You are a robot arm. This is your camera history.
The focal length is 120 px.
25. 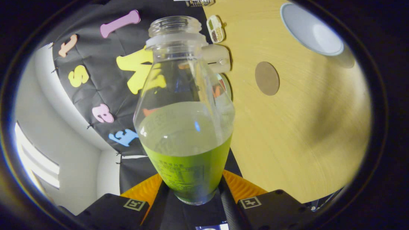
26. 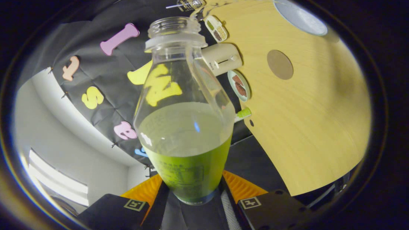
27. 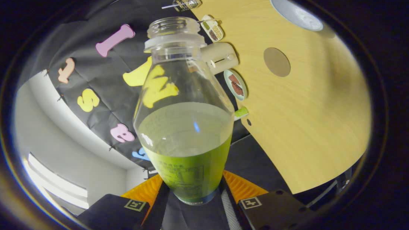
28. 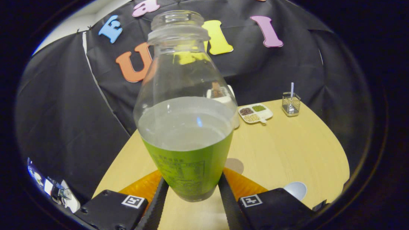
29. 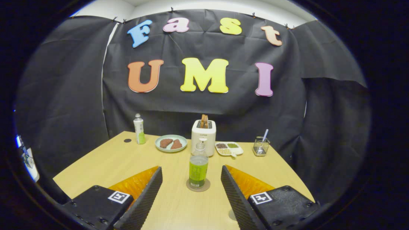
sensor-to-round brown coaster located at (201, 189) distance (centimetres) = 34.2
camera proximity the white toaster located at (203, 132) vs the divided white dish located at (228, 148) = white toaster
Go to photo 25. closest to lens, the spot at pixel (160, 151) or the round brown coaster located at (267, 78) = spot at pixel (160, 151)
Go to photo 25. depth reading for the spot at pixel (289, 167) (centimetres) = 22.9
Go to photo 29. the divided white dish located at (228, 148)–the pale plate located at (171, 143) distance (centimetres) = 33.3
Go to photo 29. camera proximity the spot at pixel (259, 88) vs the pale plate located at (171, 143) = pale plate located at (171, 143)
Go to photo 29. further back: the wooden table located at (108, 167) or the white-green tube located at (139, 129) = white-green tube
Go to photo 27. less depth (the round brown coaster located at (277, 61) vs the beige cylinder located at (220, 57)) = round brown coaster
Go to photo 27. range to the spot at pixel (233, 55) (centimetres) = 42.1
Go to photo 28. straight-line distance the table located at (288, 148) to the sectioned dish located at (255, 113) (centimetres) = 26.9
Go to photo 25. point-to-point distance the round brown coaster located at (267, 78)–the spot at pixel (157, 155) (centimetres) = 33.7
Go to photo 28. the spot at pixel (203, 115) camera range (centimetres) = 6.1
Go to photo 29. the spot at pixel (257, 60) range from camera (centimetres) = 77.4
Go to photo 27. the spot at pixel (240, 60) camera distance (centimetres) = 46.6
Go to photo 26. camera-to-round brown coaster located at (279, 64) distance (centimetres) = 26.5
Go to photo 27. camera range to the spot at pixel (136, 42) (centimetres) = 50.3
